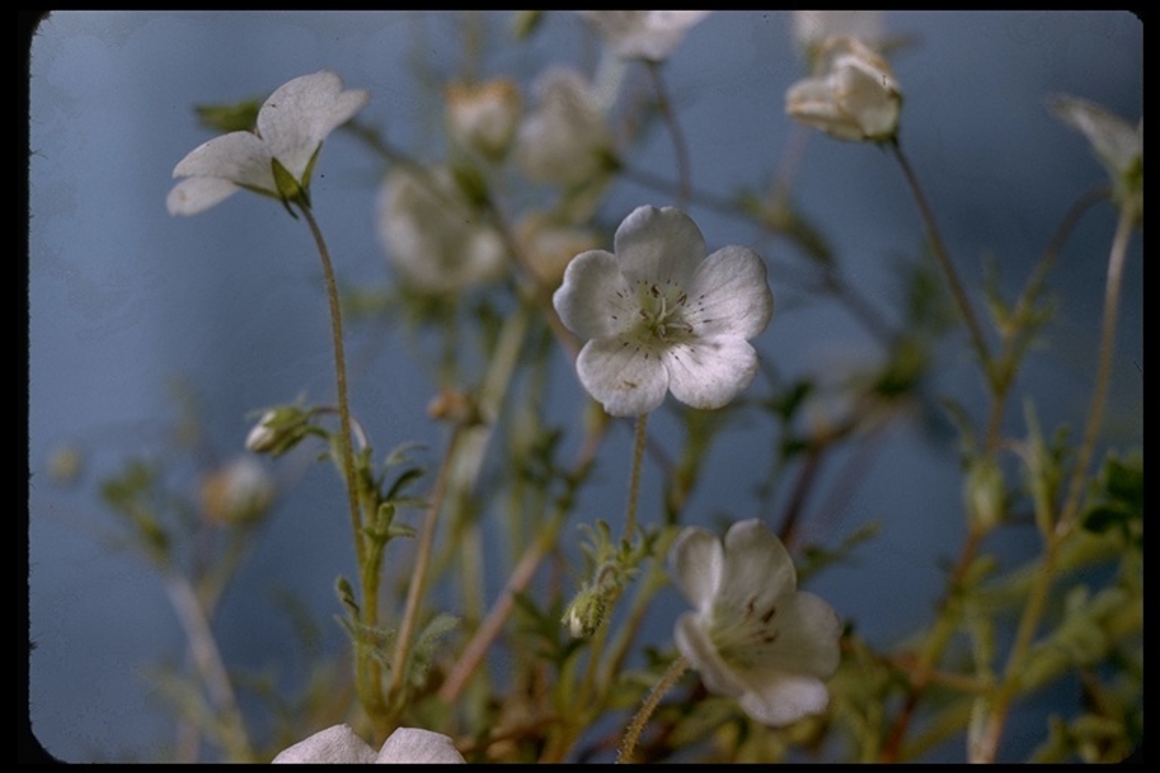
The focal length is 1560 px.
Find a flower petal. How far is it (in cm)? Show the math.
Position in the image: (305, 117)
Opposite edges: (271, 151), (342, 82)
Size in the image = √((342 - 271)² + (151 - 82)²) = 99 px
Physical size ≈ 1.0 cm
Depth = focal length × physical size / size in the image = 1560 × 1.0 / 99 = 15.8 cm
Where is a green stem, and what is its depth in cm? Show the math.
Position in the image: (1068, 506)
Opposite edges: (991, 760), (1132, 212)
Size in the image = √((1132 - 991)² + (760 - 212)²) = 566 px
Physical size ≈ 6.9 cm
Depth = focal length × physical size / size in the image = 1560 × 6.9 / 566 = 19.0 cm
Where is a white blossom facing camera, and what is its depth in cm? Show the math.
Position in the image: (665, 314)
Opposite edges: (556, 308), (768, 322)
Size in the image = √((768 - 556)² + (322 - 308)²) = 212 px
Physical size ≈ 2.2 cm
Depth = focal length × physical size / size in the image = 1560 × 2.2 / 212 = 16.2 cm
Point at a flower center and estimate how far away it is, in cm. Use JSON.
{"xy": [743, 633], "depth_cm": 16.0}
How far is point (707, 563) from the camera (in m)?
0.155
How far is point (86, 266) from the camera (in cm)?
19.6
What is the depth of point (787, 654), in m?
0.161
